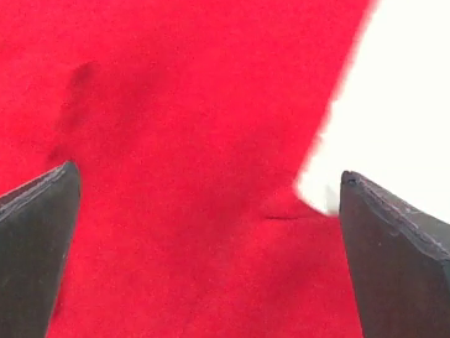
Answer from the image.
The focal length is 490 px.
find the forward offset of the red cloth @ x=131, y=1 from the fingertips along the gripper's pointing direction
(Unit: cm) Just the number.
22.5

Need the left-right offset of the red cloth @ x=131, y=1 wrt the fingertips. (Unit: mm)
left by 70

